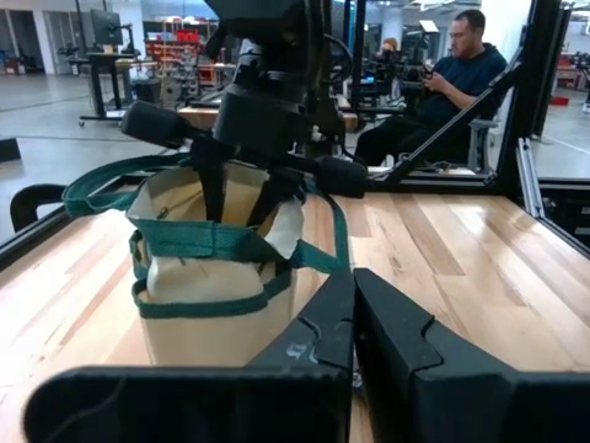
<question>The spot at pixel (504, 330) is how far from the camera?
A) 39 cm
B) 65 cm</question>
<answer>A</answer>
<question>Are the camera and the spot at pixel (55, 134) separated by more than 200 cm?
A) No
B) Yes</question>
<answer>B</answer>
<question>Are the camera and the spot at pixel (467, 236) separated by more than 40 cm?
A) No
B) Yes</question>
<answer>B</answer>
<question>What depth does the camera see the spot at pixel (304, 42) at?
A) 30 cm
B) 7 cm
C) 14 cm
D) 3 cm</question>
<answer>A</answer>
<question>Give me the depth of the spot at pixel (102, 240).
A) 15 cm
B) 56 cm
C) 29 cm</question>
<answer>B</answer>
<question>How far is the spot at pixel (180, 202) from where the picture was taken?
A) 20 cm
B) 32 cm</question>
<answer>B</answer>
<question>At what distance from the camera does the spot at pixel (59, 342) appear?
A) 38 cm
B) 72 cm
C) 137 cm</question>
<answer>A</answer>
